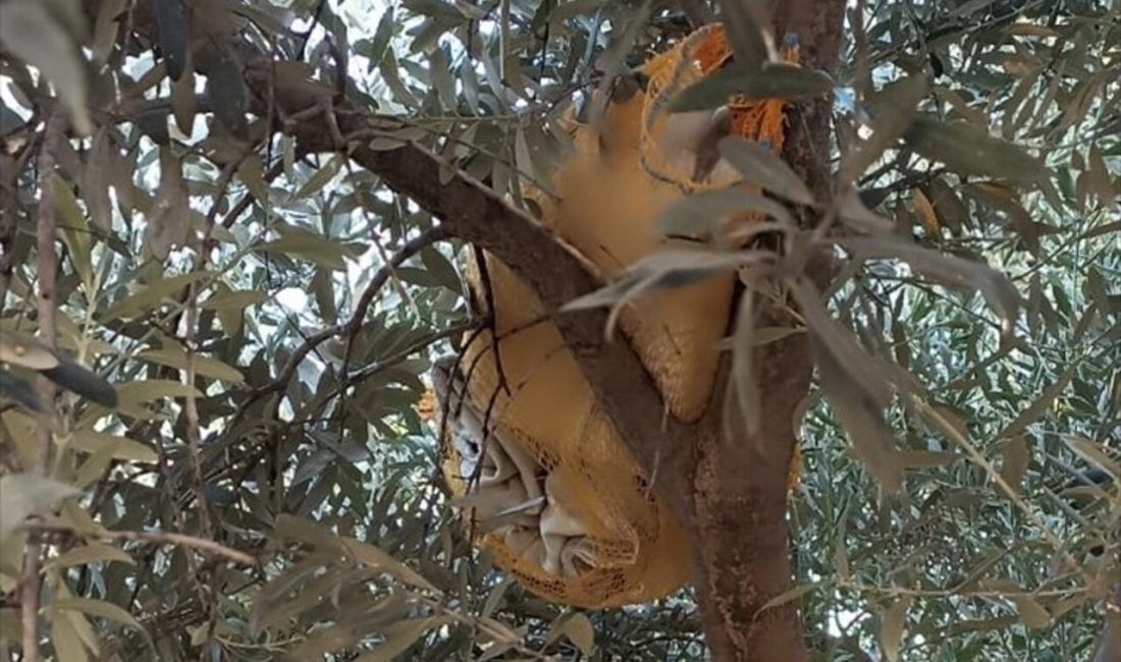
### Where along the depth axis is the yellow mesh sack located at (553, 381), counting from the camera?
1.68 m.

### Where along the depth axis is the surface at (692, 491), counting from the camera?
1.60 m.

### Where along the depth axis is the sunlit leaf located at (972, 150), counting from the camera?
1.00 m.

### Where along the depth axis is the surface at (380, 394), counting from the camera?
1.78 m.

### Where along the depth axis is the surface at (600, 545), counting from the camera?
1.73 m.

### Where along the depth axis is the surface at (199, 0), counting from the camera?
1.24 m.

